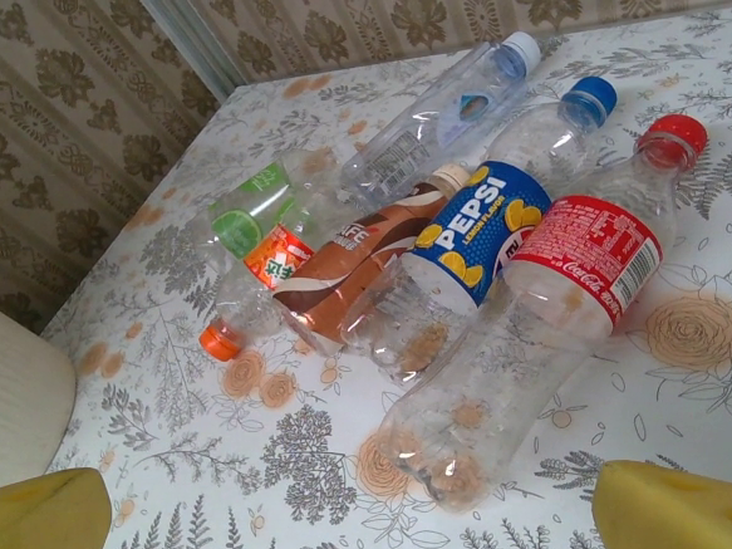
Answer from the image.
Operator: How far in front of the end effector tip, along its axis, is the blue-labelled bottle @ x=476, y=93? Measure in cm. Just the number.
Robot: 35.7
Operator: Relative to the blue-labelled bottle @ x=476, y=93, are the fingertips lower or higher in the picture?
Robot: lower
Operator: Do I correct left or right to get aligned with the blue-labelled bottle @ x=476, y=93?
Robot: right
